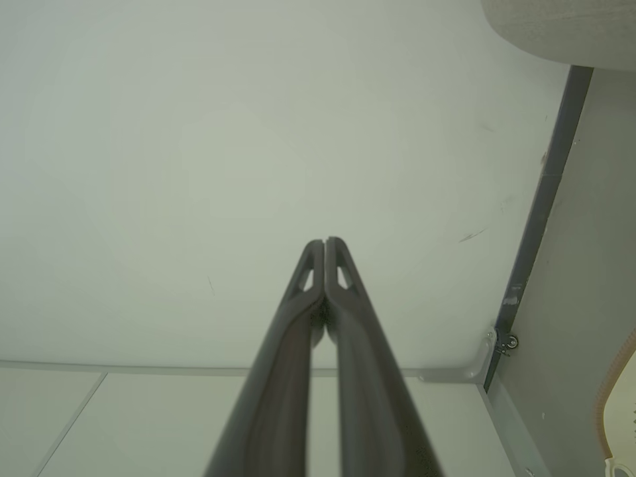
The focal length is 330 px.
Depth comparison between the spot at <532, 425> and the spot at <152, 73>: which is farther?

The spot at <532, 425>.

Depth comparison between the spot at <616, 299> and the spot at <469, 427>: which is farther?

The spot at <469, 427>.

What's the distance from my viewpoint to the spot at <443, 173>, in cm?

79.0 centimeters.

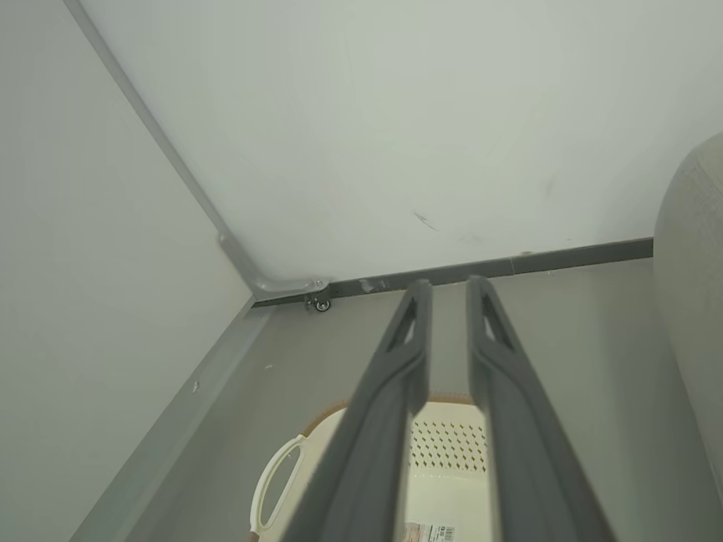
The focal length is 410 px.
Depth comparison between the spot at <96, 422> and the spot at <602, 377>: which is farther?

The spot at <96, 422>.

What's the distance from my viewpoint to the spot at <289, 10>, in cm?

77.1 centimeters.

